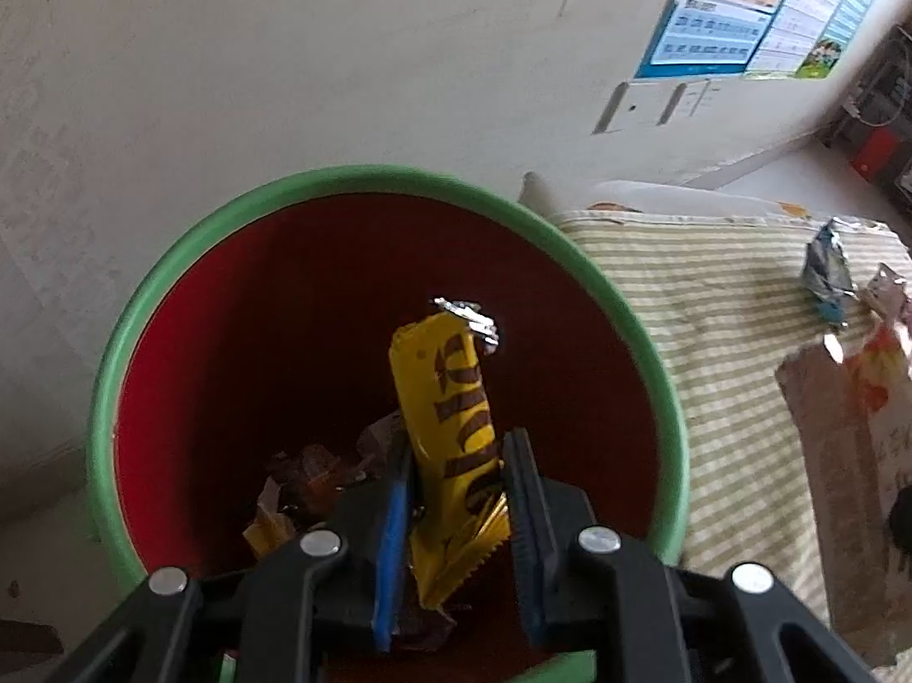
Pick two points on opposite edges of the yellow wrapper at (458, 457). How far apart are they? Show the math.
Actual size ≈ 1.7 cm
Opposite edges: (417, 462), (498, 454)
Size in the image = √((498 - 417)² + (462 - 454)²) = 81 px
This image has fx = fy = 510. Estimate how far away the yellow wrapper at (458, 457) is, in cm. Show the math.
Distance = focal length · actual size / size in the image = 510 · 1.7 / 81 = 10.7 cm
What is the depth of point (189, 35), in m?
0.249
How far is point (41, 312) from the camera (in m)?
0.317
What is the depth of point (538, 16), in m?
0.417
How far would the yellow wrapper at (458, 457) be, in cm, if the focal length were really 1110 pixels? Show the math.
Distance = focal length · actual size / size in the image = 1110 · 1.7 / 81 = 23.3 cm
